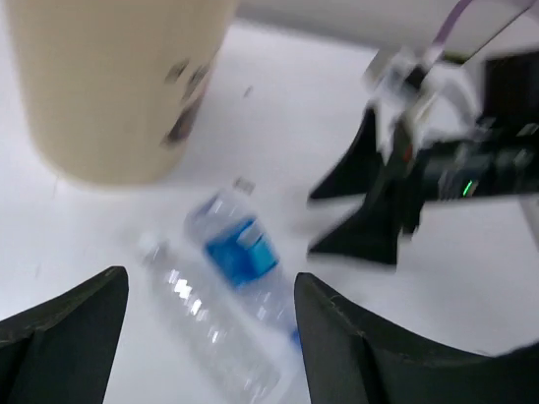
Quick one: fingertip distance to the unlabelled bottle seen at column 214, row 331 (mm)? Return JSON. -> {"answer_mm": 309}
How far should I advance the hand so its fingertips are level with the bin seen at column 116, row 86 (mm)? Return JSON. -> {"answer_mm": 205}
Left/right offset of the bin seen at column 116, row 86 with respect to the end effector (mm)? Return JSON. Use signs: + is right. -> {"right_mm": -82}
